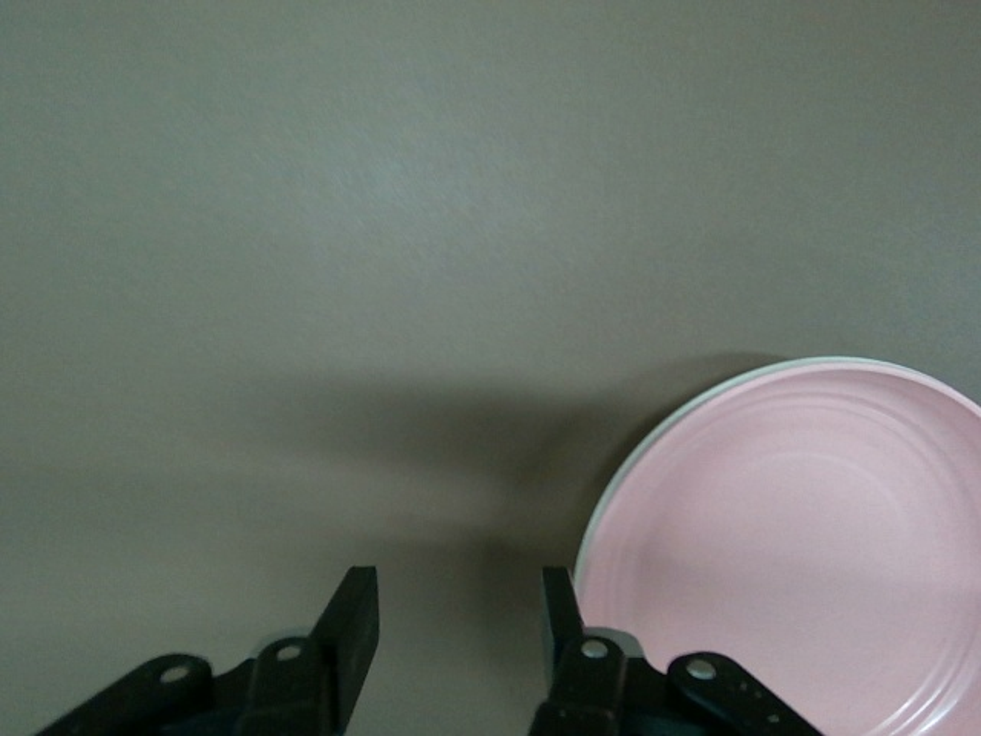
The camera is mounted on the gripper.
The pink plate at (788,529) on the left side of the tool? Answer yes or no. No.
